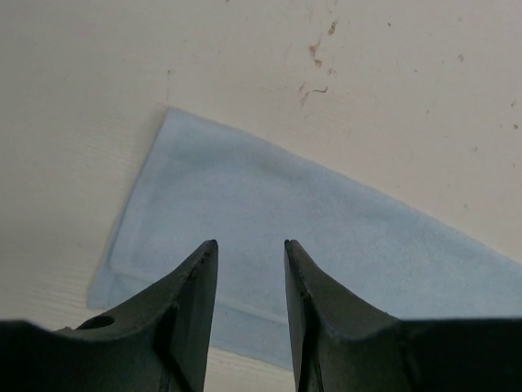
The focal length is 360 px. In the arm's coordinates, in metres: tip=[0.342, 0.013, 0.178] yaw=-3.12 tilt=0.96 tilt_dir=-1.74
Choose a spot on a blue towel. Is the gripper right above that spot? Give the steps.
Blue towel: at (214, 182)
Going straight down, the gripper lands at: (207, 230)
Gap right in the picture ≈ 0.006 m
Gap up in the picture ≈ 0.042 m
Picture right, in the arm's axes = (cos(yaw), sin(yaw)) = (cos(-3.12), sin(-3.12)) = (-1.000, -0.022)
Picture up, in the arm's axes = (-sin(yaw), cos(yaw)) = (0.022, -1.000)
Move = gap right × picture right + gap up × picture up = 0.006 × (-1.000, -0.022) + 0.042 × (0.022, -1.000) = (-0.005, -0.042) m
New position = tip + move = (0.342, 0.013) + (-0.005, -0.042) = (0.337, -0.029) m
Length of the move = √((-0.005)² + (-0.042)²) = 0.042 m
Lined up (within 0.02 m)? 0.042 ≥ 0.02, so no
